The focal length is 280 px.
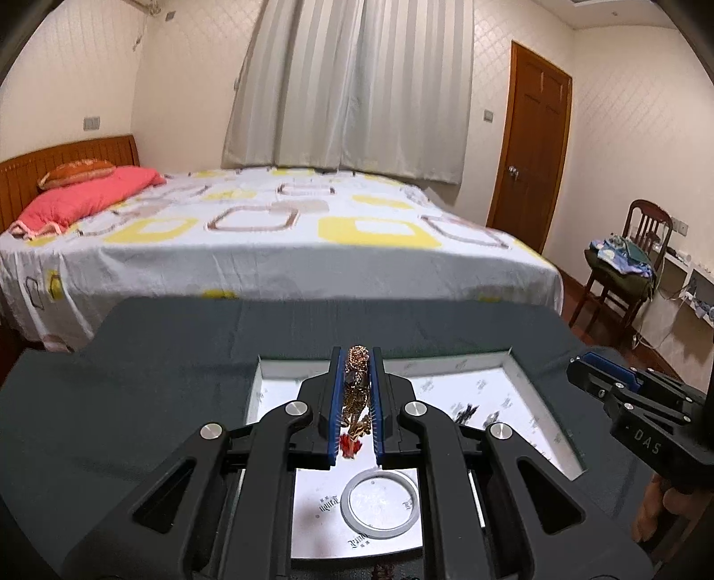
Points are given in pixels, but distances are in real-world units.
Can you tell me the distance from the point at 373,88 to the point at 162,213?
1497mm

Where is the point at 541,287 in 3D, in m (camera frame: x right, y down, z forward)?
(0.478, -0.001, 0.597)

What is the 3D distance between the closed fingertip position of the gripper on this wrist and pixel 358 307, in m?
0.355

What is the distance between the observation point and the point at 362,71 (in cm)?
138.9

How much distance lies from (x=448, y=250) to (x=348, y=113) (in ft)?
4.899

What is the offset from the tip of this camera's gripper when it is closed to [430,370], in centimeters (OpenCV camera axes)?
(9.2, 6.9, 19.5)

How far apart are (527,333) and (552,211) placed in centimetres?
246.8

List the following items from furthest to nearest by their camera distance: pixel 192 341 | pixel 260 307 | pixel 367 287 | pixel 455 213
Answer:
pixel 455 213, pixel 367 287, pixel 260 307, pixel 192 341

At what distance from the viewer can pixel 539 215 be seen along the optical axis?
2.133 m

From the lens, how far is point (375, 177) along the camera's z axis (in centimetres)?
175.7

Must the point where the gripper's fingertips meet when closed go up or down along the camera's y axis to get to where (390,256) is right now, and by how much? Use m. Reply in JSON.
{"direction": "up", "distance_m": 0.095}

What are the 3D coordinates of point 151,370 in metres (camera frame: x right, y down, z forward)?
(-0.265, 0.107, 0.270)

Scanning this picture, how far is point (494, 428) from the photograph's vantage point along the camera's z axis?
0.061 meters

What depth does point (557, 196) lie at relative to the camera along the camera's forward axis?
2.064 meters

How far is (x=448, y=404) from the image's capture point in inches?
11.27

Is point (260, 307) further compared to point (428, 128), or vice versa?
point (428, 128)

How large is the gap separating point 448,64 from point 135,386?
7.367 feet

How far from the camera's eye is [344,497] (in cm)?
18.3

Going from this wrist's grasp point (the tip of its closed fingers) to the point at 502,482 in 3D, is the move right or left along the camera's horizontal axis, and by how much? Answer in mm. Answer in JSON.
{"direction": "right", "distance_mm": 33}

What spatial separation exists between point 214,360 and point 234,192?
0.850 meters

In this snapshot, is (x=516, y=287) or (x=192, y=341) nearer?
(x=192, y=341)

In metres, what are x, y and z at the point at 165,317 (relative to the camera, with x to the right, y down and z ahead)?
(-0.327, 0.050, 0.386)

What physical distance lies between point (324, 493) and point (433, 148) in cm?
197.7

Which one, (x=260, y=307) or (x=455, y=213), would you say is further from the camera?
(x=455, y=213)

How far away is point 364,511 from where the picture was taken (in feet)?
0.573

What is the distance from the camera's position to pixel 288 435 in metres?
0.065

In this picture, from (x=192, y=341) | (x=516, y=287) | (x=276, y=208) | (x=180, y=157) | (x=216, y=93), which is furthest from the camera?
(x=180, y=157)
